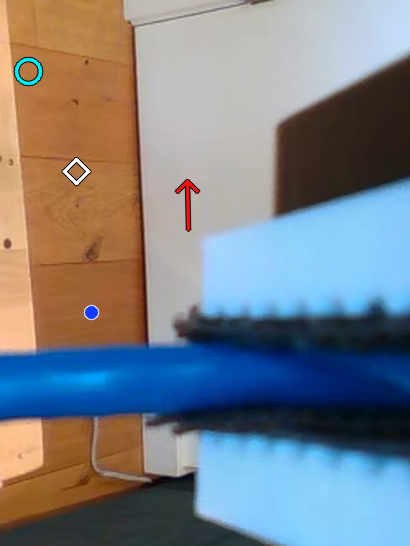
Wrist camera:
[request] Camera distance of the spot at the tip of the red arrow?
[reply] approximately 7.0 ft
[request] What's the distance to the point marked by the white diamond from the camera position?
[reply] approximately 6.7 ft
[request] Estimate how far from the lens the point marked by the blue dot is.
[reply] approximately 6.8 ft
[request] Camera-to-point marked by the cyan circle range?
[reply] approximately 6.3 ft
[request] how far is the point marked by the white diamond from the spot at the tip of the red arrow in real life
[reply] approximately 0.8 ft
